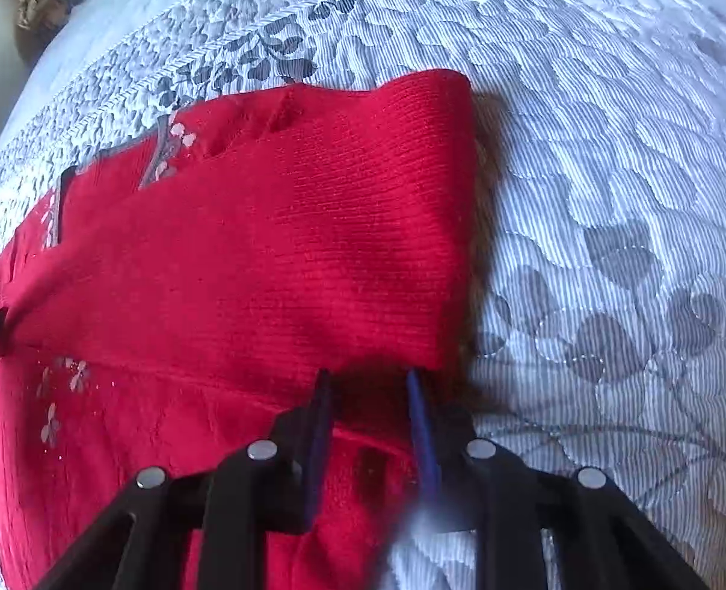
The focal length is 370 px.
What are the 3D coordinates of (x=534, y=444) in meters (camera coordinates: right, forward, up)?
(0.051, 0.095, -0.045)

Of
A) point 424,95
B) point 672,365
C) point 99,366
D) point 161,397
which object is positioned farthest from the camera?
point 99,366

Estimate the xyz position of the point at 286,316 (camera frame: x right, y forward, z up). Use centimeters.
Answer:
(-2.8, 13.2, -0.8)

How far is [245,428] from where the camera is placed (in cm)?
13.1

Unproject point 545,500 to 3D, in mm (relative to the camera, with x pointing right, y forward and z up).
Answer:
(40, 65, -45)

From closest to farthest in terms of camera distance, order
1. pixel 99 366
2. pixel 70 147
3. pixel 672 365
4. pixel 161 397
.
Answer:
1. pixel 672 365
2. pixel 161 397
3. pixel 99 366
4. pixel 70 147

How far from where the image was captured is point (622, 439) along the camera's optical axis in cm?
8.3

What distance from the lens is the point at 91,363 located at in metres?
0.174

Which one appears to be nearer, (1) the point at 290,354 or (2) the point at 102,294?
(1) the point at 290,354

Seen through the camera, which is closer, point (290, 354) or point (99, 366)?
point (290, 354)

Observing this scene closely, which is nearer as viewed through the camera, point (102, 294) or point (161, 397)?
point (161, 397)

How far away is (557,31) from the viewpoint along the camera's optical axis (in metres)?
0.128

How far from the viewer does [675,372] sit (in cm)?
8.0

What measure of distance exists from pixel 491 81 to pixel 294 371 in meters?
0.145

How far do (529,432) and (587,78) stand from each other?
0.141 metres

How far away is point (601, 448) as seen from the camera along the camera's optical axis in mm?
85

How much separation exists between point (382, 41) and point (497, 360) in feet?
0.573

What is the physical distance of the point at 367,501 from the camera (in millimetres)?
107

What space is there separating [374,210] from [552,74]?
0.102 meters

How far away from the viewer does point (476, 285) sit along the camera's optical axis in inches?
4.61

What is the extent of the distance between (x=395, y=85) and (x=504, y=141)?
48 millimetres

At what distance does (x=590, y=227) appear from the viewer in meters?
0.104

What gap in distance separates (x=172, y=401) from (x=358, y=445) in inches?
3.60
